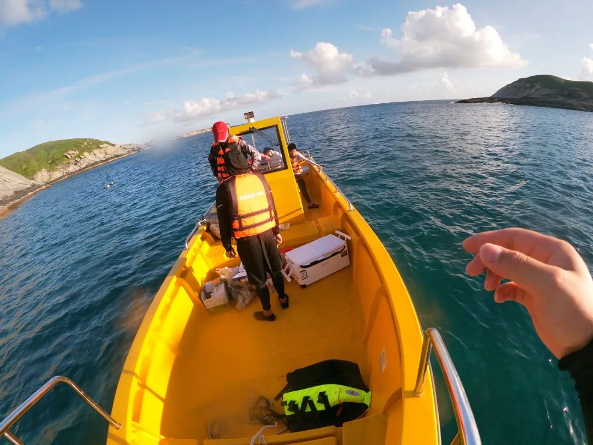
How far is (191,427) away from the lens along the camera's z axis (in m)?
2.94

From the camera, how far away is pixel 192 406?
315 cm

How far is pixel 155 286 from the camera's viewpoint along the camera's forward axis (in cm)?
831

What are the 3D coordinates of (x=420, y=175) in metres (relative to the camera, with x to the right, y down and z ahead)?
(6.32, -2.39, 13.06)

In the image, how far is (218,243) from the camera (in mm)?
5898

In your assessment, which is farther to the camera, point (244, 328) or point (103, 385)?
point (103, 385)

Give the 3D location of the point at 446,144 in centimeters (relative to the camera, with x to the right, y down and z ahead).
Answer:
(1190, -616, 2036)

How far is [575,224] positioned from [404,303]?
8.67 metres

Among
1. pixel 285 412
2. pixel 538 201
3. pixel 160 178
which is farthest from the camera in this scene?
pixel 160 178

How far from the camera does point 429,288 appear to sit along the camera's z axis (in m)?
5.68

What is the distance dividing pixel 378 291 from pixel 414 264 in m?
3.84

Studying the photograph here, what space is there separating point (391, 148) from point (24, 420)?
23.0 meters

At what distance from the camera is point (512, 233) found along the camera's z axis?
103 cm

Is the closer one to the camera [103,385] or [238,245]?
[238,245]

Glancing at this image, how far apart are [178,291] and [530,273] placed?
14.0ft

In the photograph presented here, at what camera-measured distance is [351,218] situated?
4.77m

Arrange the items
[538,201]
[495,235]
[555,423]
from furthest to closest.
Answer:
[538,201]
[555,423]
[495,235]

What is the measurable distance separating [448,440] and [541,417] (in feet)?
4.25

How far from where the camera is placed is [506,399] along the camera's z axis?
3.61 m

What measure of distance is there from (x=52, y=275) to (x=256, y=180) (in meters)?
13.4

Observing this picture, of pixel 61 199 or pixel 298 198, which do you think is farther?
pixel 61 199

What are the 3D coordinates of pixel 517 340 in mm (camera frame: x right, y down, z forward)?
(3781, 2015, 4395)

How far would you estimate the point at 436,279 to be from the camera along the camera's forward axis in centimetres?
588
